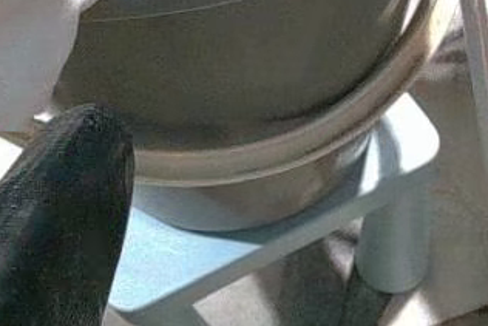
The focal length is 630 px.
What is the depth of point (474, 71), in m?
0.560
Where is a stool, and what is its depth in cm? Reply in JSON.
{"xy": [169, 268], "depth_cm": 47.0}
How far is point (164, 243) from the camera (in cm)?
48.0
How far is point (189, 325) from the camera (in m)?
0.569
